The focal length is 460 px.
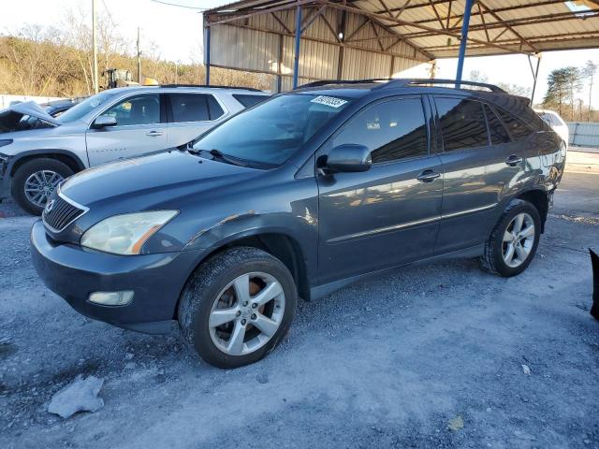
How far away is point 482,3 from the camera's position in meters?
16.3

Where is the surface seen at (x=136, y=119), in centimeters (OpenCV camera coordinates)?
(-231, -149, 652)

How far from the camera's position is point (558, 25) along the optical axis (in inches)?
638

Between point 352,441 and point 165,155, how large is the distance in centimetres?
240

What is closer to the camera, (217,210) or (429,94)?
(217,210)

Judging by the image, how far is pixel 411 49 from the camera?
77.6ft

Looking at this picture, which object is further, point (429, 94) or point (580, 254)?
point (580, 254)

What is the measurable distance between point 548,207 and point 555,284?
2.63 ft

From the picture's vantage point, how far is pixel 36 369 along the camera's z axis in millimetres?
2740

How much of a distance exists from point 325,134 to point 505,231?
2.21m

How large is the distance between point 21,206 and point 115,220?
4476 mm

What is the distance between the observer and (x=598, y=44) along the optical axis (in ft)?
52.8

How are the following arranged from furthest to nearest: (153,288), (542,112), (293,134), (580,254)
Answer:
(542,112), (580,254), (293,134), (153,288)

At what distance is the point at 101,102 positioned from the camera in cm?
639

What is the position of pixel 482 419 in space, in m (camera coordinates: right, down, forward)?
(0.98, 1.04, 2.47)

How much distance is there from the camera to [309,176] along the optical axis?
117 inches

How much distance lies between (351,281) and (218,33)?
55.7 feet

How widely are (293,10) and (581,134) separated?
72.2 ft

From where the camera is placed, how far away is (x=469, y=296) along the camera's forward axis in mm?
4051

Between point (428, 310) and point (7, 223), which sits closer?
point (428, 310)

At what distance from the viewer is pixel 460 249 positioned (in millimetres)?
4016

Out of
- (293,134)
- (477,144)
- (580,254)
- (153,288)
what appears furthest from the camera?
(580,254)

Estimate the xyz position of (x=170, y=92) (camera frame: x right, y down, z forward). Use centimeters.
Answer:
(-187, -193, 671)
